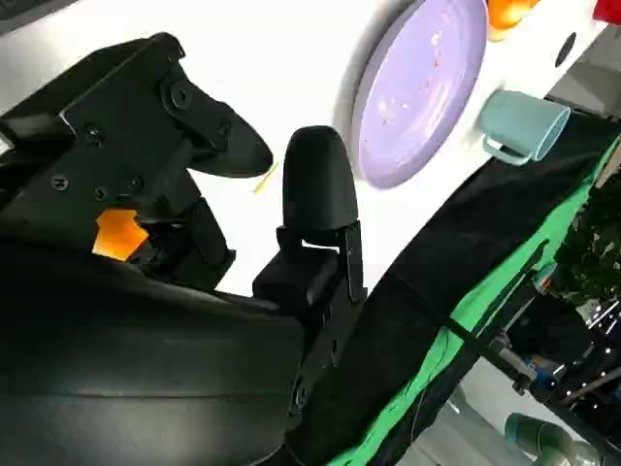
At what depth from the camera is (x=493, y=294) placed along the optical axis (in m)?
0.967

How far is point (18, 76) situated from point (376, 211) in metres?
0.386

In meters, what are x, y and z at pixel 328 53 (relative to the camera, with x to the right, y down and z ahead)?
(0.013, -0.134, 0.277)

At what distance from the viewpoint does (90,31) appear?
6.76 inches

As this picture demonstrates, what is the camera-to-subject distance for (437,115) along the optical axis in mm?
433

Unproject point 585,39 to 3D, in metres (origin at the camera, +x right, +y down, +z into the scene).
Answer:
(0.504, -0.363, 0.690)

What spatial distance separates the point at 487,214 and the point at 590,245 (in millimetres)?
3754

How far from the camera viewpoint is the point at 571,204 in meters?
1.014

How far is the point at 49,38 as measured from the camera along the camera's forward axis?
163mm

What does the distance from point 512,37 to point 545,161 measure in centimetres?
60.5

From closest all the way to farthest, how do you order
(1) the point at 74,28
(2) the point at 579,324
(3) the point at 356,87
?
(1) the point at 74,28 → (3) the point at 356,87 → (2) the point at 579,324

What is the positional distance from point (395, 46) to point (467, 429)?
5.390ft

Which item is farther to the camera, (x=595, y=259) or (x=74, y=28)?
(x=595, y=259)

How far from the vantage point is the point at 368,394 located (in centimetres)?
81.2

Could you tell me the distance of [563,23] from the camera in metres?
0.575

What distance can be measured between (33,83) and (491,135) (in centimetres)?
54.9

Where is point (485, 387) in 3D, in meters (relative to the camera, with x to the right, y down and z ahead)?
(0.736, 0.638, 1.588)

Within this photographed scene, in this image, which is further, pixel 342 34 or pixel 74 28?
pixel 342 34

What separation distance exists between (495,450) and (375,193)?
4.960 feet

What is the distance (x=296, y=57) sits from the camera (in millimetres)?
260

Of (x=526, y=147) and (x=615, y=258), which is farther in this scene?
(x=615, y=258)

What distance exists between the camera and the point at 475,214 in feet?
3.138

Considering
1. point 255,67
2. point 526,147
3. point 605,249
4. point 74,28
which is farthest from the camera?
point 605,249
